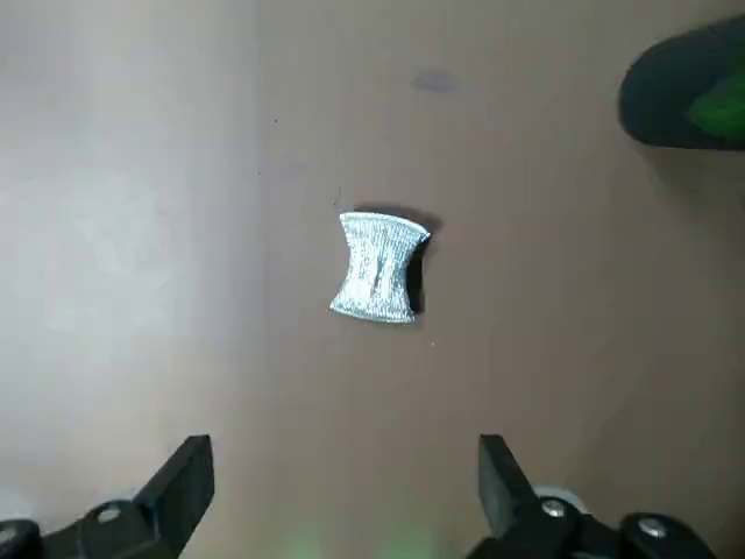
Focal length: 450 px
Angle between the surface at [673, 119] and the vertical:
6 deg
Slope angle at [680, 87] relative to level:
85 deg
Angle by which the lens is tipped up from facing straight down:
18 deg
